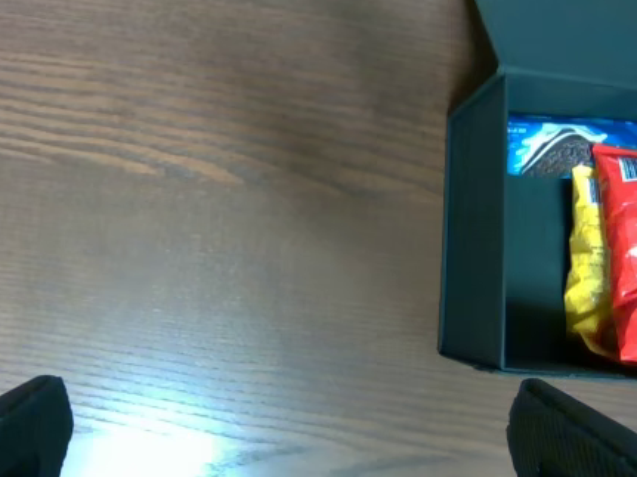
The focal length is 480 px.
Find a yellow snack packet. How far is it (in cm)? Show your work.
Location: (586, 290)
Edge pixels: (572, 169), (593, 350)
Size in pixels = √((593 − 572)² + (350 − 169)²) = 182 px
True size ≈ 12.4 cm
Distance = focal length × true size ÷ size in pixels = 480 × 12.4 ÷ 182 = 32.7 cm
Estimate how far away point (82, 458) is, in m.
0.32
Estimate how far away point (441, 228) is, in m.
0.36
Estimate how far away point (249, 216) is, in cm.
35.1
